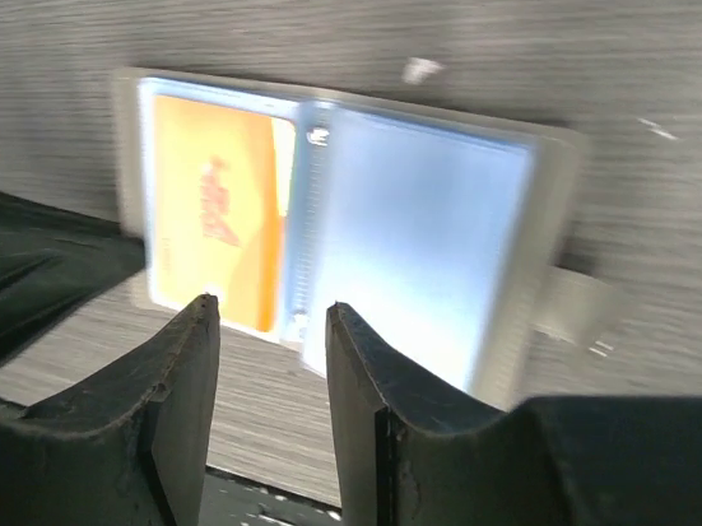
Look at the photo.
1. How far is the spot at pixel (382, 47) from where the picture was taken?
The depth of the spot at pixel (382, 47) is 0.170 m.
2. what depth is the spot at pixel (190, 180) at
The z-distance from the camera to the spot at pixel (190, 180) is 0.195 m.
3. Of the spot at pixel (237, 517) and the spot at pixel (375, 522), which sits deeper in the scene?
For the spot at pixel (237, 517) versus the spot at pixel (375, 522), the deeper object is the spot at pixel (237, 517).
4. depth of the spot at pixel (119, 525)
Relative to the camera, the spot at pixel (119, 525) sits at a depth of 0.060 m.
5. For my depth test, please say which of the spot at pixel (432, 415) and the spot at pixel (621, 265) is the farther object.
Seen from the camera, of the spot at pixel (432, 415) and the spot at pixel (621, 265) the further one is the spot at pixel (621, 265).
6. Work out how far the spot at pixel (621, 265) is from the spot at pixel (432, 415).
A straight line from the spot at pixel (621, 265) to the spot at pixel (432, 415) would be 0.122 m long.
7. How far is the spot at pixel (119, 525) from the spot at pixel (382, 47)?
The spot at pixel (119, 525) and the spot at pixel (382, 47) sit about 0.150 m from each other.
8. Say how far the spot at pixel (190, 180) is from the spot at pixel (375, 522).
The estimated distance from the spot at pixel (375, 522) to the spot at pixel (190, 180) is 0.150 m.
